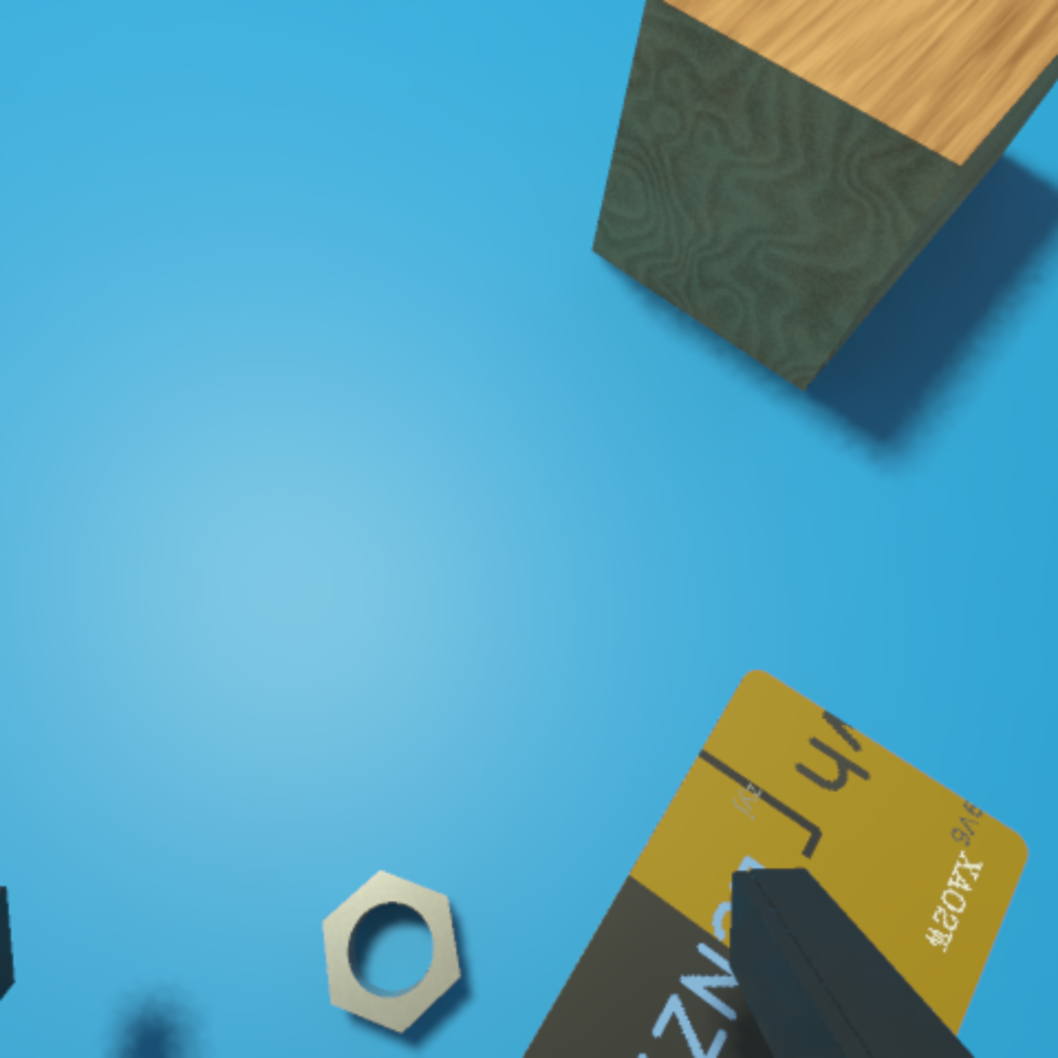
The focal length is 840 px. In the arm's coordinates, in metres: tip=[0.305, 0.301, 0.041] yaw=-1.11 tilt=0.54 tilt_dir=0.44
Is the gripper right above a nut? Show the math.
Nut: pixel (349, 970)
Going straight down, the gripper lands at: (396, 916)
Error right in the image ≈ -0.006 m
Error up in the image ≈ -0.007 m
Image right, in the arm's axes = (cos(yaw), sin(yaw)) = (cos(-1.11), sin(-1.11)) = (0.445, -0.896)
Image up, in the arm's axes = (-sin(yaw), cos(yaw)) = (0.896, 0.445)
Move = error right × image right + error up × image up = -0.006 × (0.445, -0.896) + (-0.007) × (0.896, 0.445) = (-0.009, 0.002) m
Goal = tip + move = (0.305, 0.301) + (-0.009, 0.002) = (0.296, 0.303) m
Length of the move = √((-0.009)² + 0.002²) = 0.009 m
Lined up (within 0.02 m)? 0.009 < 0.02, so yes
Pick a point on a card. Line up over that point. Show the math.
Card: pixel (785, 814)
Going straight down, the gripper lands at: (396, 916)
Error right in the image ≈ 0.066 m
Error up in the image ≈ 0.014 m
Image right, in the arm's axes = (cos(yaw), sin(yaw)) = (cos(-1.11), sin(-1.11)) = (0.445, -0.896)
Image up, in the arm's axes = (-sin(yaw), cos(yaw)) = (0.896, 0.445)
Move = error right × image right + error up × image up = 0.066 × (0.445, -0.896) + 0.014 × (0.896, 0.445) = (0.042, -0.053) m
Goal = tip + move = (0.305, 0.301) + (0.042, -0.053) = (0.347, 0.248) m
Length of the move = √(0.042² + (-0.053)²) = 0.068 m
Lined up before moving (within 0.02 m)? 0.068 ≥ 0.02, so no
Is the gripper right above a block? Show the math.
Block: pixel (814, 150)
Going straight down, the gripper lands at: (396, 916)
Error right in the image ≈ 0.070 m
Error up in the image ≈ 0.114 m
Image right, in the arm's axes = (cos(yaw), sin(yaw)) = (cos(-1.11), sin(-1.11)) = (0.445, -0.896)
Image up, in the arm's axes = (-sin(yaw), cos(yaw)) = (0.896, 0.445)
Move = error right × image right + error up × image up = 0.070 × (0.445, -0.896) + 0.114 × (0.896, 0.445) = (0.133, -0.012) m
Goal = tip + move = (0.305, 0.301) + (0.133, -0.012) = (0.438, 0.289) m
Length of the move = √(0.133² + (-0.012)²) = 0.134 m
Lined up (within 0.02 m)? 0.134 ≥ 0.02, so no
